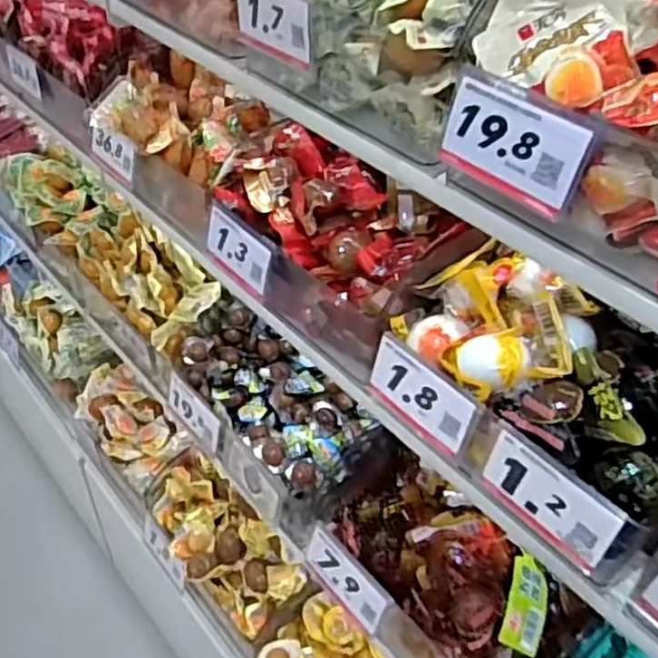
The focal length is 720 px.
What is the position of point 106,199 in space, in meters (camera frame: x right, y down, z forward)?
(-0.340, -0.196, 1.057)

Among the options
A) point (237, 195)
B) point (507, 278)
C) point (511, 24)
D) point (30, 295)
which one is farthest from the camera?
point (30, 295)

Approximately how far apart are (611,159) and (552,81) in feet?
0.196

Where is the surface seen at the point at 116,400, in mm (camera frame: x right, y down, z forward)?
(-330, 109, 1104)

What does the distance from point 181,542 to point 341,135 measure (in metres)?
0.595

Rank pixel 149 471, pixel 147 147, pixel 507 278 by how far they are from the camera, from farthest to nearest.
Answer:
pixel 149 471
pixel 147 147
pixel 507 278

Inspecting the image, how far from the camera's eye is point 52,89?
94.0 cm

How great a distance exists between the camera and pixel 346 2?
53.2 centimetres

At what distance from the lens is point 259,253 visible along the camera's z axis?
707 mm

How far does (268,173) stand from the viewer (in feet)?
2.356

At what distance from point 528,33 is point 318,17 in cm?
17.6

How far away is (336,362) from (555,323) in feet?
0.727

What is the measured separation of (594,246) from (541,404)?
0.402 feet

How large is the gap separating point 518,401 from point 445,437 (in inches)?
2.66

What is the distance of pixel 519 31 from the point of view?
0.472 meters

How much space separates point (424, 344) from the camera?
0.607 metres

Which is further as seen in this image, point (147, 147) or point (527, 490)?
point (147, 147)

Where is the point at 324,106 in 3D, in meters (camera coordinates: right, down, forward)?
(-0.005, -0.193, 0.615)

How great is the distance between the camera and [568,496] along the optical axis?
1.785 feet

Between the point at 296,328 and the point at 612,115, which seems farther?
the point at 296,328

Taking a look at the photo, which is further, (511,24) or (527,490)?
(527,490)

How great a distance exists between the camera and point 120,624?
1.448 metres

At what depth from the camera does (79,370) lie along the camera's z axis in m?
1.151
